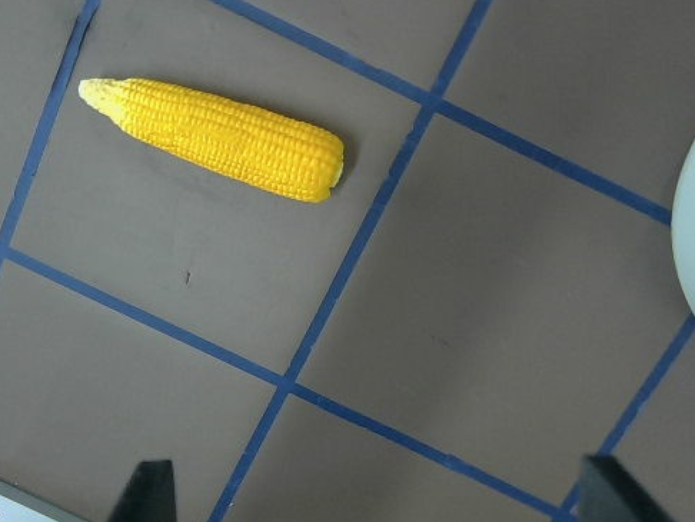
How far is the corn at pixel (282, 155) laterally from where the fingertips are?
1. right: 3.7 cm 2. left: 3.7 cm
2. left: 3.7 cm
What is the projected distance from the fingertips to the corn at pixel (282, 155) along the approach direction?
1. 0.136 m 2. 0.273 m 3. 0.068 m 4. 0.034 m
2. 0.273 m
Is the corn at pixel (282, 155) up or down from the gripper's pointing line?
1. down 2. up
2. up
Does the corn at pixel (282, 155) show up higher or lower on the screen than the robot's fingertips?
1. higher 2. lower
1. higher
